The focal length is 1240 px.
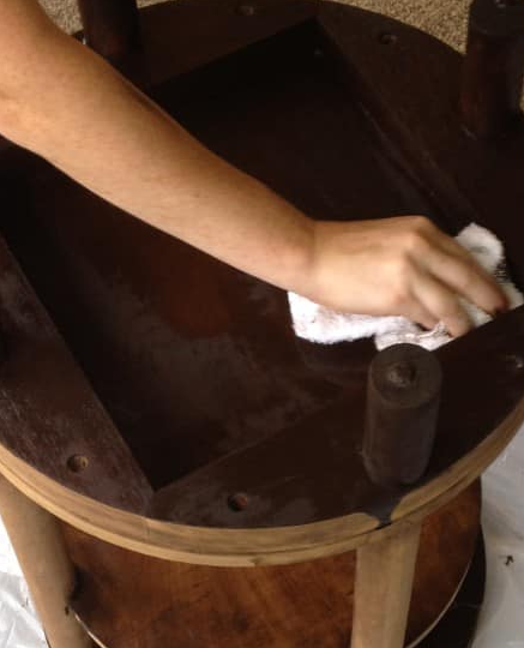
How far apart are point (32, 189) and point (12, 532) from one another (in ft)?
0.66

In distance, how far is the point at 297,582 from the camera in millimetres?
827

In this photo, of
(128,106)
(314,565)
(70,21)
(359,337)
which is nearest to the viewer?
(128,106)

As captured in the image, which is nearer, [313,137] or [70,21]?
[313,137]

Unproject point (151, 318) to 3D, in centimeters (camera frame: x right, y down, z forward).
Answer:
(-6, 0, 68)

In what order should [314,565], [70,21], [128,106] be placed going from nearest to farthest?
[128,106] < [314,565] < [70,21]

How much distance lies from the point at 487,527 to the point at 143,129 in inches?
21.1

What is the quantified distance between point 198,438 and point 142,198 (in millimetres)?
140

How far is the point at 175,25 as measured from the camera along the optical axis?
2.47 feet

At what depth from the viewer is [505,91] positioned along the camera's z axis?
0.67 meters

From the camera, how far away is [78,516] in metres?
0.59

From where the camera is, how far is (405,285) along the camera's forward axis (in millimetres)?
592

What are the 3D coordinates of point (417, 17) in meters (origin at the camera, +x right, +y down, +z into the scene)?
(0.16, -0.31, 1.26)

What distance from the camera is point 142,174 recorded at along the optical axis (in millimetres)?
546

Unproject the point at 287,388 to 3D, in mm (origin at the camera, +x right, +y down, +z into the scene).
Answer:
(13, 34, 653)

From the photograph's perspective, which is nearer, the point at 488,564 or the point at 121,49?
the point at 121,49

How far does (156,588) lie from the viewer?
2.71ft

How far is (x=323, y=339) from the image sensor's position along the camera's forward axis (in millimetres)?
659

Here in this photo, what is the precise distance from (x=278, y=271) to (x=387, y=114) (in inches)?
6.6

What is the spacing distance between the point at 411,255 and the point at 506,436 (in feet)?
0.33

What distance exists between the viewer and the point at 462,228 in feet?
2.23

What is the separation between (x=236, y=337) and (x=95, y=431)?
119 mm

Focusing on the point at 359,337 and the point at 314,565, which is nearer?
the point at 359,337
